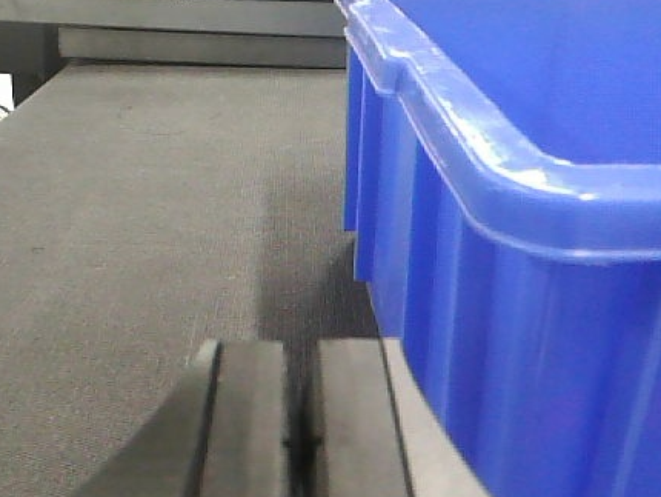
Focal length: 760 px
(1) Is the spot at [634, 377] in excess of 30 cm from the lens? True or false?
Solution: false
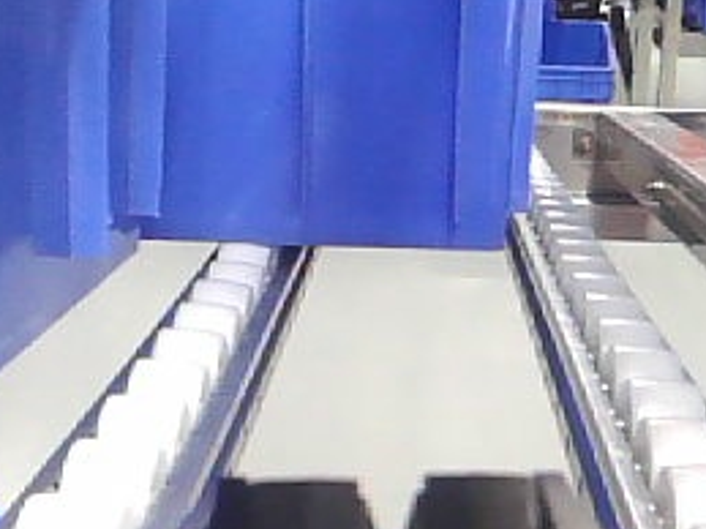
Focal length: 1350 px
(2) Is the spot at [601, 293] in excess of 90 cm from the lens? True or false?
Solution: false
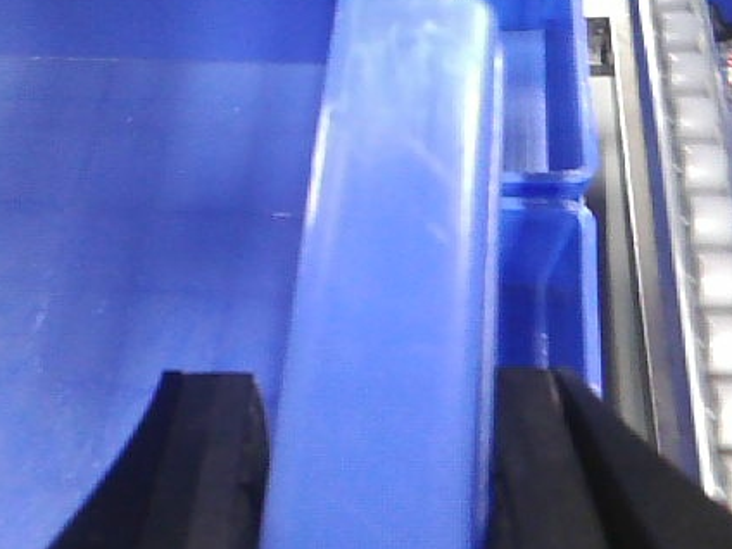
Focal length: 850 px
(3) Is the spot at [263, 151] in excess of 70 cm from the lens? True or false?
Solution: false
